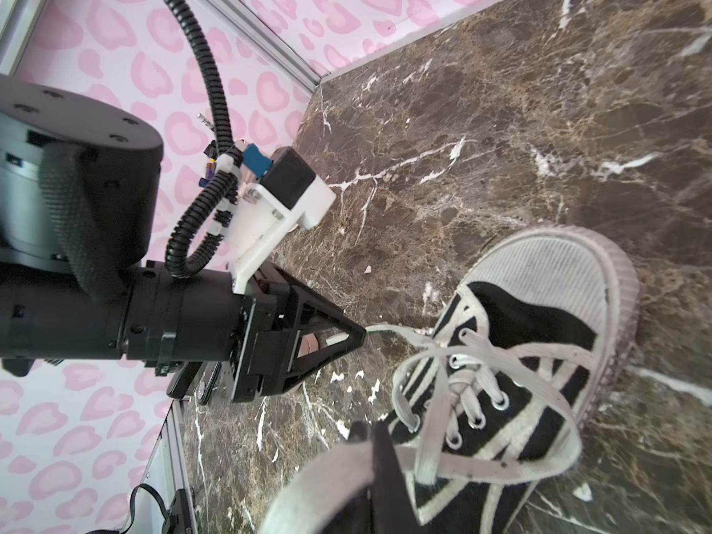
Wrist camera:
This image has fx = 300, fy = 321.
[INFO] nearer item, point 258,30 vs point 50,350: Point 50,350
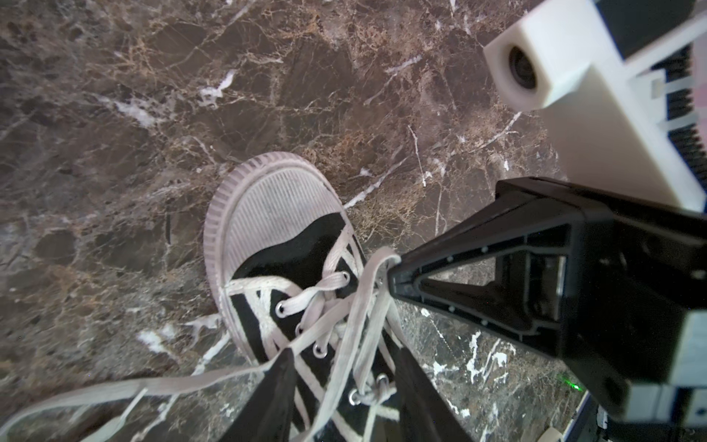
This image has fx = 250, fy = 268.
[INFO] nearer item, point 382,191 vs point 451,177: Point 382,191
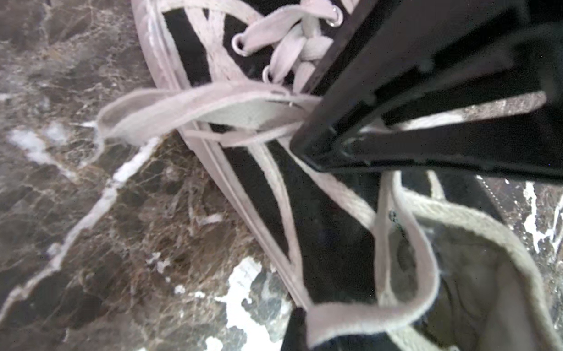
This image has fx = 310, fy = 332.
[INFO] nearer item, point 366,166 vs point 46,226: Point 366,166
